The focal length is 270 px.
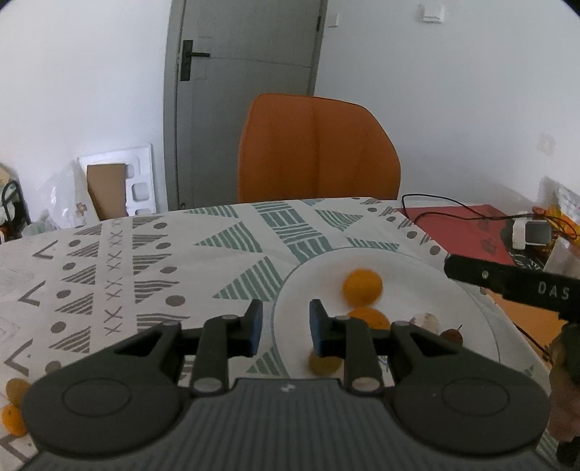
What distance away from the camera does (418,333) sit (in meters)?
0.086

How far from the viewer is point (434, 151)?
0.854m

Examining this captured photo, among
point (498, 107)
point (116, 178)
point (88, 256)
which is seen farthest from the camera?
point (116, 178)

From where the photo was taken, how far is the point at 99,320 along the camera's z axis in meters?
0.193

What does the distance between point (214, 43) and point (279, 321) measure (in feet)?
4.959

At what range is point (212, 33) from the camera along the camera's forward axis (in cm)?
108.0

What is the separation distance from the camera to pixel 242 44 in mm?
1182

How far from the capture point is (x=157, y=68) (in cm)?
108.7

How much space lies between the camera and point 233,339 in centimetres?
9.4

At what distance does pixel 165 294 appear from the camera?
0.778 feet

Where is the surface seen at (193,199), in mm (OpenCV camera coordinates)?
(-585, -267, 1592)

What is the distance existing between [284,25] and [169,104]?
2.612 ft

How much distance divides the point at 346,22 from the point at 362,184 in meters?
1.090

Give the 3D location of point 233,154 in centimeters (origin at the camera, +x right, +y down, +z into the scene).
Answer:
(-33.0, -53.1, 154.3)

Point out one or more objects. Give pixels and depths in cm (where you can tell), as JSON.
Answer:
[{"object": "pale fruit", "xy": [424, 321]}, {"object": "small dark fruit", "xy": [451, 335]}, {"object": "patterned cloth", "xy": [145, 272], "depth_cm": 25.7}, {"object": "orange chair", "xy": [319, 149], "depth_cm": 69.6}, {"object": "white plate", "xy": [399, 259], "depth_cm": 27.4}, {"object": "small yellow-brown fruit", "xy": [323, 364], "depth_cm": 17.6}]

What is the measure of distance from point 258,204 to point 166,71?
123.9 cm

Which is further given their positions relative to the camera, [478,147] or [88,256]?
[478,147]

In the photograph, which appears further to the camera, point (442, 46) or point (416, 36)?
point (416, 36)
